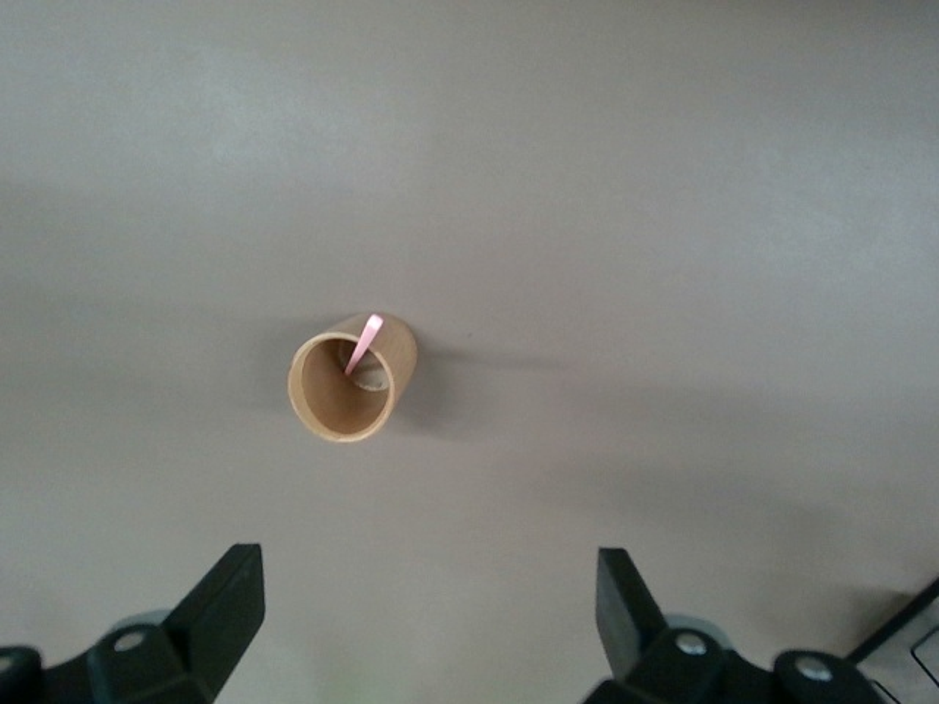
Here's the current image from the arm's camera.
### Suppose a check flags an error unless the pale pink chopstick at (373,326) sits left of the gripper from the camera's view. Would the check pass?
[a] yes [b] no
a

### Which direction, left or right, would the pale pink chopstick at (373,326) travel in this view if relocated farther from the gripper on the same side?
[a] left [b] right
a

